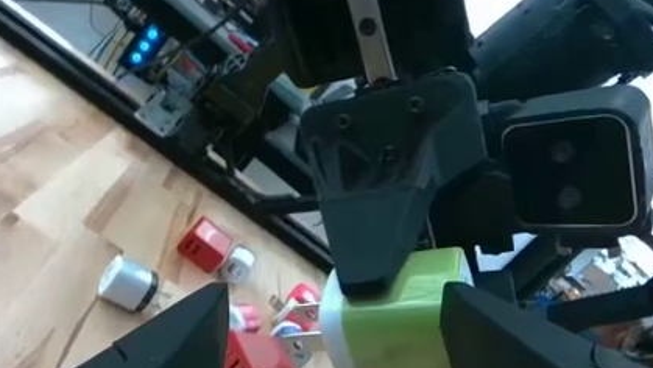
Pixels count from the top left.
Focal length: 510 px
the spot at pixel x=390, y=273 depth from viewpoint (centimetres):
11.9
real distance the spot at pixel x=70, y=351 to the spot at pixel x=472, y=320 (centimetres):
28.9
the spot at pixel x=94, y=304 / the spot at pixel x=638, y=13 distance (centimetres):
35.9
true distance the spot at pixel x=7, y=254 to the spot at pixel x=390, y=273 (centimetres):
31.3
closest between the spot at pixel x=638, y=13 and the spot at pixel x=31, y=50:
spot at pixel x=638, y=13
the spot at pixel x=70, y=351 z distance from camera (centimetres):
29.9
the spot at pixel x=7, y=254 distance from viewpoint (centimetres):
32.6
